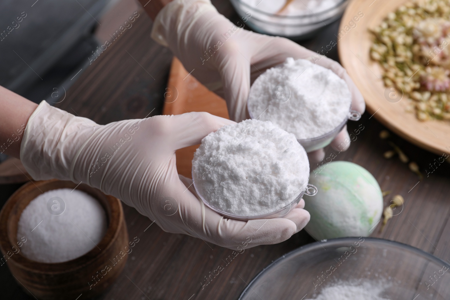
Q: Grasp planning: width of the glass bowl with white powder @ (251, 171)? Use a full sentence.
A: The width across the glass bowl with white powder @ (251, 171) works out to 68 mm.
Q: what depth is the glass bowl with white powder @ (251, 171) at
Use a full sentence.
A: The depth of the glass bowl with white powder @ (251, 171) is 282 mm.
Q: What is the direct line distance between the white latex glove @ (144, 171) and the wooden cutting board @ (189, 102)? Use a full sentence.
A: The vector from the white latex glove @ (144, 171) to the wooden cutting board @ (189, 102) has a length of 144 mm.
